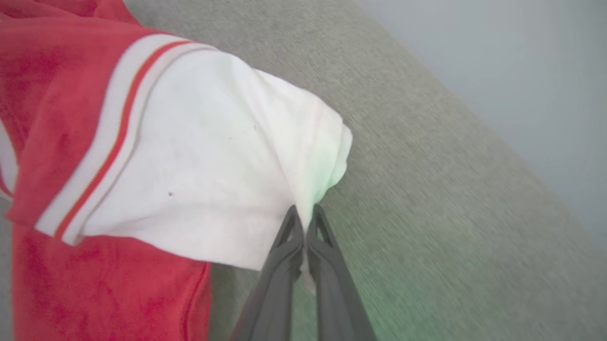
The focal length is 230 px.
[request] Of the spot at (217, 36) and the spot at (439, 288), which one is farther from the camera?
[reply] the spot at (217, 36)
[request] Estimate the true distance between the spot at (211, 130) and the spot at (217, 36).
[reply] around 4.9 inches
[request] what is distance of the spot at (188, 22) to the camera
[reply] around 7.9 inches
[request] If you stretched a string from the spot at (379, 126) straight to the spot at (188, 22), how long would it be?
[reply] around 7.3 inches
